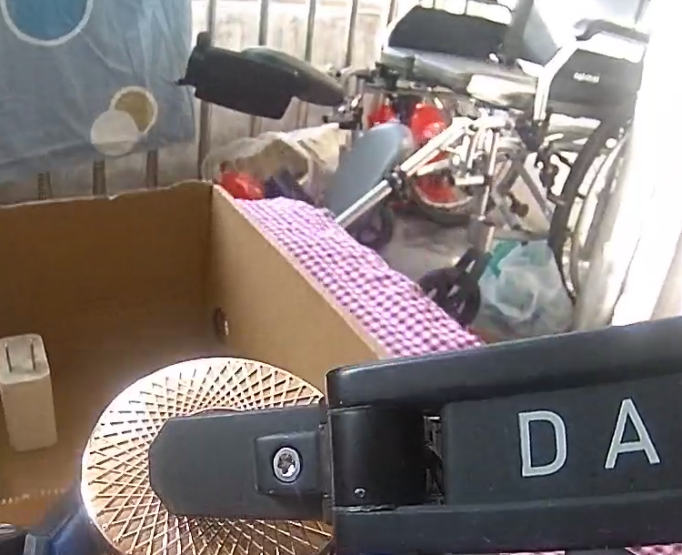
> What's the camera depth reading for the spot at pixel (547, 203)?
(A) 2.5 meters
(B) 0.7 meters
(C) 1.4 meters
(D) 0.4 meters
C
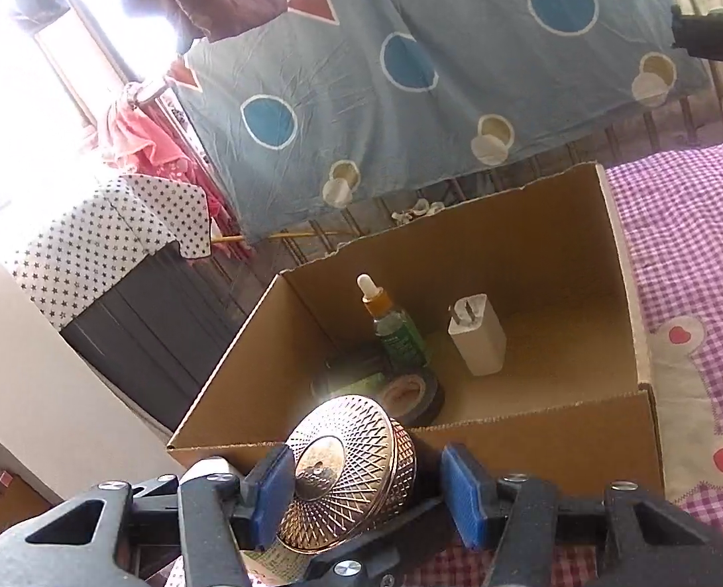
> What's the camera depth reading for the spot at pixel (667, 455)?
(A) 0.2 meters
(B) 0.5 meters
A
